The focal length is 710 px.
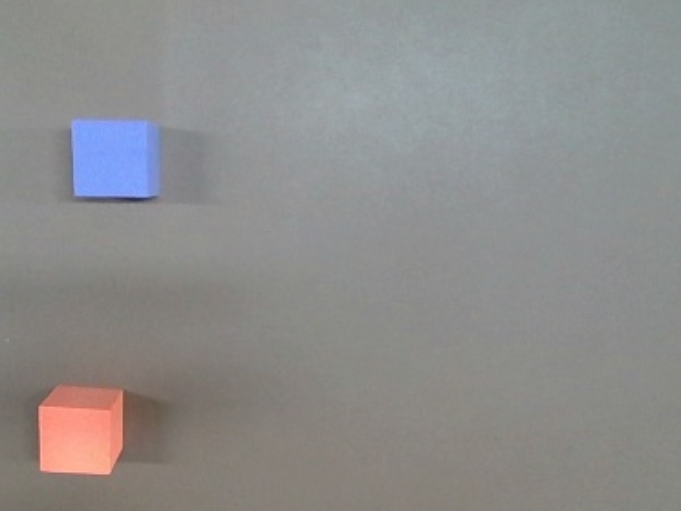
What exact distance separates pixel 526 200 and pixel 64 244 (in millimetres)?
414

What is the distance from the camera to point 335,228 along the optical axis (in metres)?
0.640

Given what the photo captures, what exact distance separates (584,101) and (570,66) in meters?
0.032

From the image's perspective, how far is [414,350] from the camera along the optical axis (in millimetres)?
660

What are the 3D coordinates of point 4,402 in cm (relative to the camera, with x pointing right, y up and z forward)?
(-31.7, -13.7, 63.3)

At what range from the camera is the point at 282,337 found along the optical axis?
648 mm

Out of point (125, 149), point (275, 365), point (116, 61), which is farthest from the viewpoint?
point (275, 365)

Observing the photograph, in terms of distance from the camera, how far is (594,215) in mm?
658

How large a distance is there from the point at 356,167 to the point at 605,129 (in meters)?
0.219

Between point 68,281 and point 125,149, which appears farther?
point 68,281

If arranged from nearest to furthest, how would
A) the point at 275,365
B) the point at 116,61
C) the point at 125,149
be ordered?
the point at 125,149, the point at 116,61, the point at 275,365

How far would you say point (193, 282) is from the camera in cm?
63.5

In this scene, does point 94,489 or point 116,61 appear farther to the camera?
point 94,489

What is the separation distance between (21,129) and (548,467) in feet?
1.899

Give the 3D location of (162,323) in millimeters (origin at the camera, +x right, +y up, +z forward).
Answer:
(-164, -62, 637)

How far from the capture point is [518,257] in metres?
0.657

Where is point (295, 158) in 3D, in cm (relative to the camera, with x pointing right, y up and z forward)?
(-4.0, 8.4, 62.9)

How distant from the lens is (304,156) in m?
0.630

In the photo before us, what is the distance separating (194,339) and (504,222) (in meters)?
0.299

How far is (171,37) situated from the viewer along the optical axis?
60.8cm

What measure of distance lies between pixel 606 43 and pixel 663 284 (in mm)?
220

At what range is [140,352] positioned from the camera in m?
0.638

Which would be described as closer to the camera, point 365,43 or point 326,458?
point 365,43
